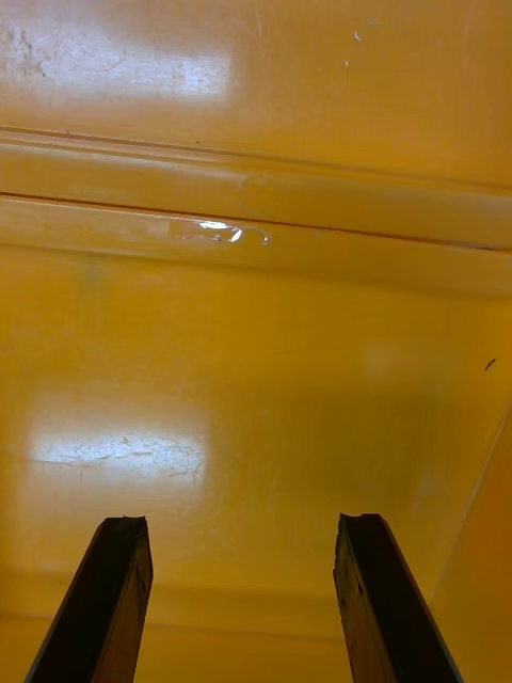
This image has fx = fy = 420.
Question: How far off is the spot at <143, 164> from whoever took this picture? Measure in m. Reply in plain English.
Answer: The spot at <143, 164> appears at a camera distance of 0.181 m.

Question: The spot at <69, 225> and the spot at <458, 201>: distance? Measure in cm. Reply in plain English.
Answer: Going straight from the spot at <69, 225> to the spot at <458, 201> covers 17.4 cm.

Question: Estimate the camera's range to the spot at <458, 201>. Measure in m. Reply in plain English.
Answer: The spot at <458, 201> appears at a camera distance of 0.186 m.

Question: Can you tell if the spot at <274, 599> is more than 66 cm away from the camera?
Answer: No

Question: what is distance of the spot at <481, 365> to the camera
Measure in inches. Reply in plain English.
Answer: Measured from the camera, the spot at <481, 365> is 8.5 in away.

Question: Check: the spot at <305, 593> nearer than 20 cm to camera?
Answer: No

